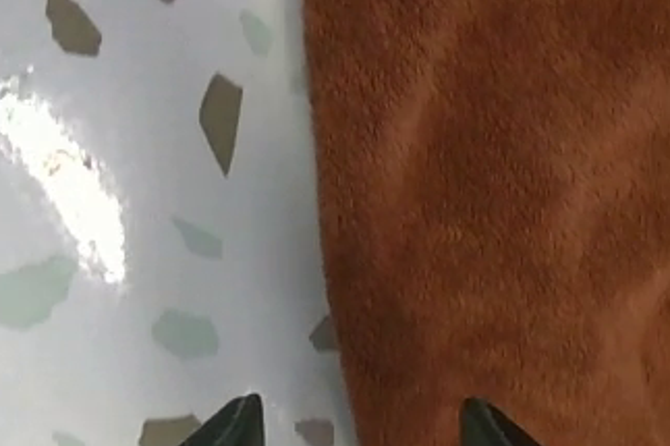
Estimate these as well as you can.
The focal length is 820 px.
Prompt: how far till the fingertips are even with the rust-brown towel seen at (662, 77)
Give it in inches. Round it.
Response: Roughly 2 inches.

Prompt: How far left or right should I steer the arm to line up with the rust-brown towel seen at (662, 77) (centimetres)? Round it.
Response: Close to 6 centimetres right.

